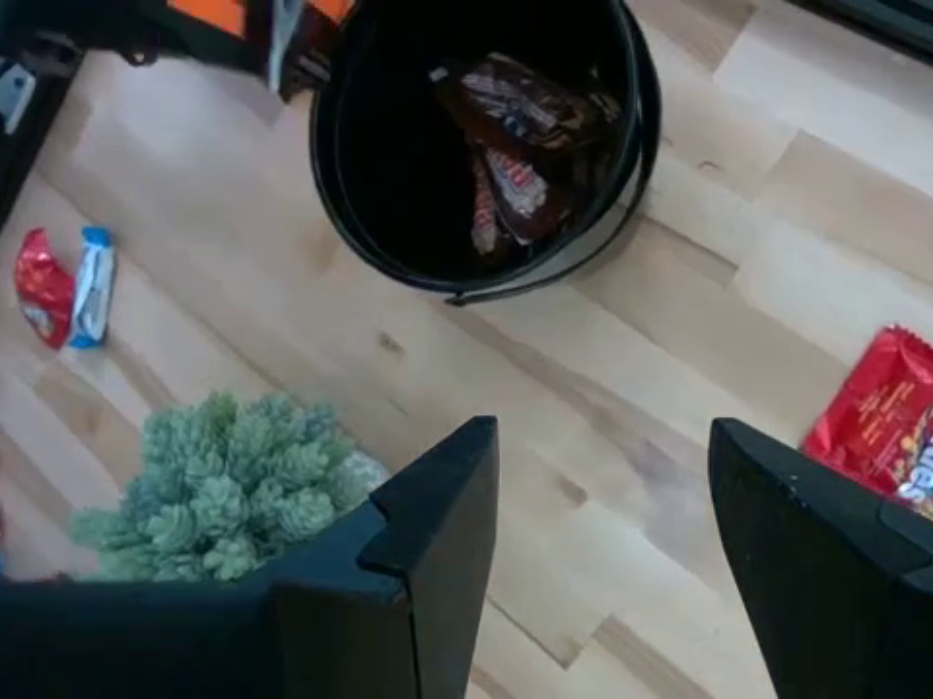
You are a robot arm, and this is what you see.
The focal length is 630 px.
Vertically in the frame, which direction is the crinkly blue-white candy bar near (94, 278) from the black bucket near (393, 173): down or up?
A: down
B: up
A
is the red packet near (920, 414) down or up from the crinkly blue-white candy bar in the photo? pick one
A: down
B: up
A
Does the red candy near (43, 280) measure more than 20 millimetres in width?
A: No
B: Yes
B
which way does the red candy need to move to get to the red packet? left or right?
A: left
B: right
B
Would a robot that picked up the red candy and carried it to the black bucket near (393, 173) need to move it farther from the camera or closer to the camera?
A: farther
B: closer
B
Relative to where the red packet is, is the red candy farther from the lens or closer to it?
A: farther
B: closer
A
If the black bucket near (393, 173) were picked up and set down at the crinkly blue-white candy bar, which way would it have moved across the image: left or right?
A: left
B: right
A
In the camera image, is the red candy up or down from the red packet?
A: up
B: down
A
